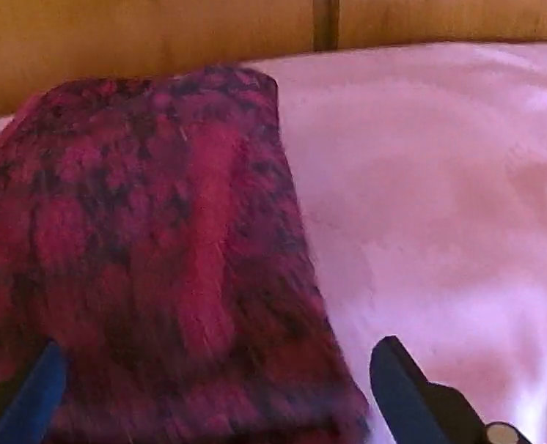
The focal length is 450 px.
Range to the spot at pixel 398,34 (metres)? about 0.410 metres
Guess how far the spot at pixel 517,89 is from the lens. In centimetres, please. about 33.7 centimetres
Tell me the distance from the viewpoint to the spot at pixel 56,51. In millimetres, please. about 319 millimetres
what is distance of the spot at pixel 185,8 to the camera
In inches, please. about 12.9 inches
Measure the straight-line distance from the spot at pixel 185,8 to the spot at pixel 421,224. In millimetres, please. about 244 millimetres
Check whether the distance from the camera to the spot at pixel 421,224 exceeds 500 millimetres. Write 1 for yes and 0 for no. 0
